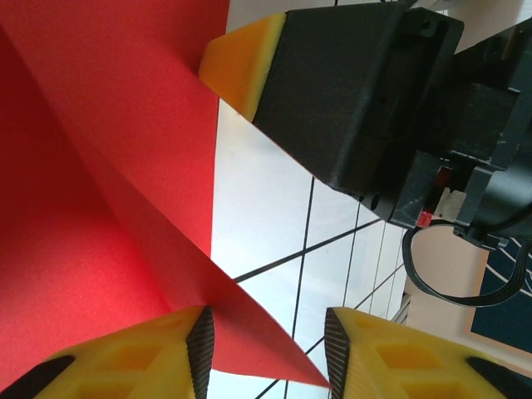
**How far off are the gripper fingertips from the paper at (100,166) (millimeters)? Number only.**
75

